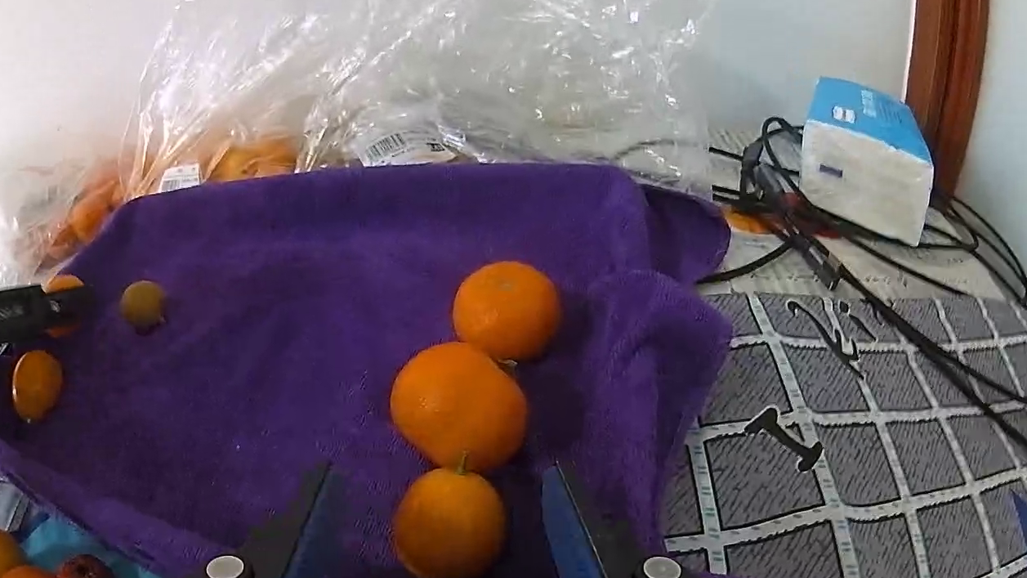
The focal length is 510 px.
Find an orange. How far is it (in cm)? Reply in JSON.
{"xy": [450, 526], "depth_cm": 12.2}
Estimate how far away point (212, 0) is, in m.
0.25
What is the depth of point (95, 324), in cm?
25.5
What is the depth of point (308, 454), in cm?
17.5
